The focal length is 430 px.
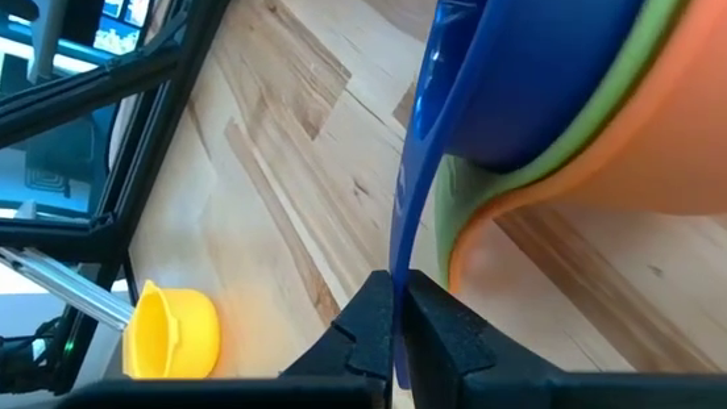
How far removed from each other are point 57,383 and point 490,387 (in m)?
0.687

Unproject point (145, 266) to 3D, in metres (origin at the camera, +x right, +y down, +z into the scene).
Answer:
(-0.217, 0.062, 0.419)

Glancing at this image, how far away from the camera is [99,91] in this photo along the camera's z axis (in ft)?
1.112

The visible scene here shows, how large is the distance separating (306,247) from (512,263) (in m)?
0.121

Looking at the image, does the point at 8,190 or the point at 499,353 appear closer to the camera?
the point at 499,353

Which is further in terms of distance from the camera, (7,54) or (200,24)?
(7,54)

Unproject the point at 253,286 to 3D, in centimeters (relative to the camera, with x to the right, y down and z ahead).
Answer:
(-7.1, 5.3, 27.4)

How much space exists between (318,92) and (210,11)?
0.545 feet

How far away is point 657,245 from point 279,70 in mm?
232

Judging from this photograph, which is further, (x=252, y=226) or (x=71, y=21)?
(x=71, y=21)

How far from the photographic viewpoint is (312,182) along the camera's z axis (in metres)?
0.242

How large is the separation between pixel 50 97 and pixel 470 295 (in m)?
0.356

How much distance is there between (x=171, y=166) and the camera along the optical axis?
0.396 m

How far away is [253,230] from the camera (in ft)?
0.922

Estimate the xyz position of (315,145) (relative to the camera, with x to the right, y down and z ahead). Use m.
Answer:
(-0.027, -0.033, 0.244)

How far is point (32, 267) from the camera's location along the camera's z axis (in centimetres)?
39.4

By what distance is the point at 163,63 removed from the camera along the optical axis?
351mm

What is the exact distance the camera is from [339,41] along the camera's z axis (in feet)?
0.782

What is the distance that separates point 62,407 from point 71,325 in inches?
24.63

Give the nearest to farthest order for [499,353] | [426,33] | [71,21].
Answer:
[499,353] < [426,33] < [71,21]

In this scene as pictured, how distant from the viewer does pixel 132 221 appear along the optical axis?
443 millimetres

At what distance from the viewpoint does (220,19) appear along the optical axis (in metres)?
0.351

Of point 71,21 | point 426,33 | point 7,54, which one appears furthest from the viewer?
point 7,54
